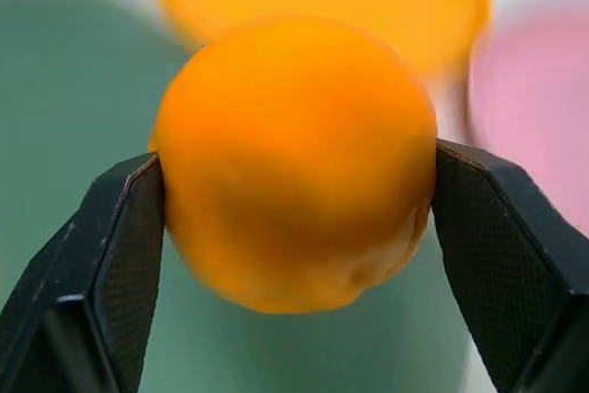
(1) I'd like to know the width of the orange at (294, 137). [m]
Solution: 0.06 m
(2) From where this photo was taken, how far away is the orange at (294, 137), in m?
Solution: 0.08 m
